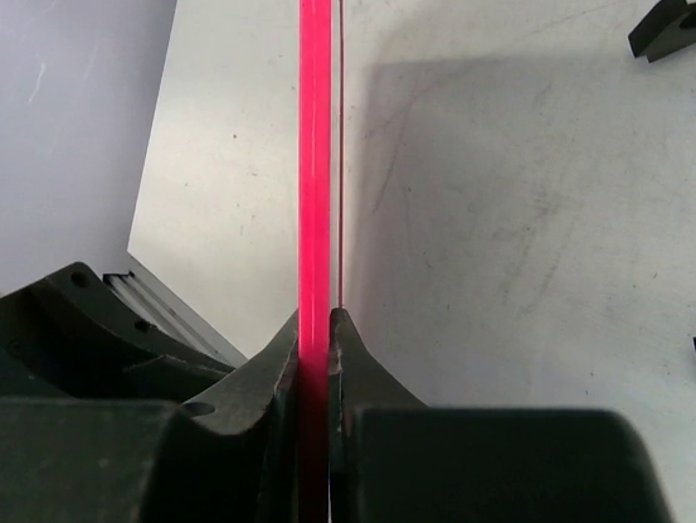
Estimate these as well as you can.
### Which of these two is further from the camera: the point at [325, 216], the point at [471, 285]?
the point at [471, 285]

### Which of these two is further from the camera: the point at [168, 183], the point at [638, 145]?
the point at [168, 183]

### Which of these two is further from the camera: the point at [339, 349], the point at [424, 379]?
the point at [424, 379]

